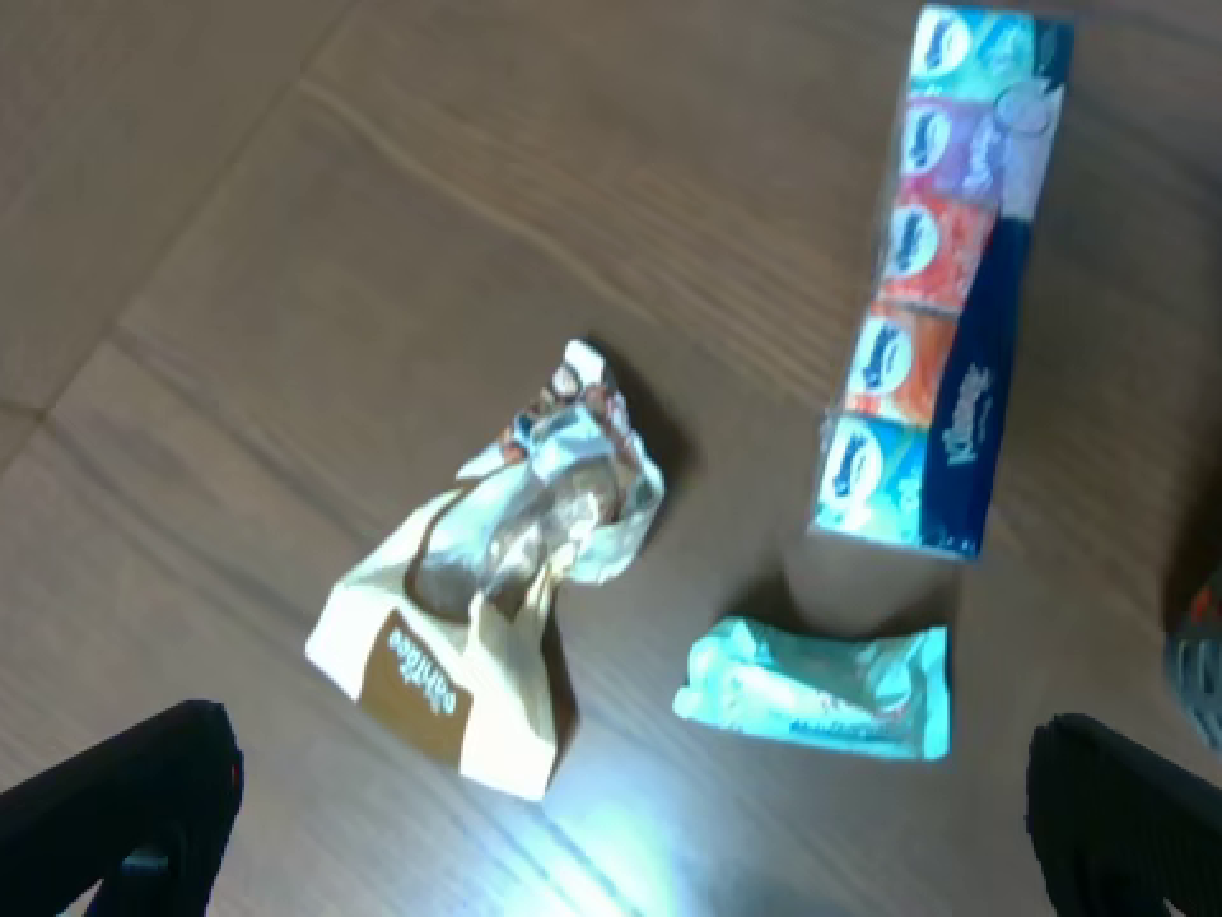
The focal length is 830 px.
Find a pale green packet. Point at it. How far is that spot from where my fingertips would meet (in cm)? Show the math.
Where the fingertips would meet: pixel (623, 751), depth: about 9.5 cm
Pale green packet: pixel (838, 696), depth: about 35.5 cm
Ahead = object depth - fingertip depth = 35.5 - 9.5 = 26.0 cm
Right of the fingertips: about 9.0 cm
Down from the fingertips: about 6.8 cm
Straight-line distance = sqrt(ahead^2 + right^2 + down^2) = sqrt(26.0^2 + 9.0^2 + 6.8^2) = 28.3 cm
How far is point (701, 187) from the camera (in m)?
0.47
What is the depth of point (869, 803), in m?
0.39
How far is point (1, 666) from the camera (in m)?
0.48
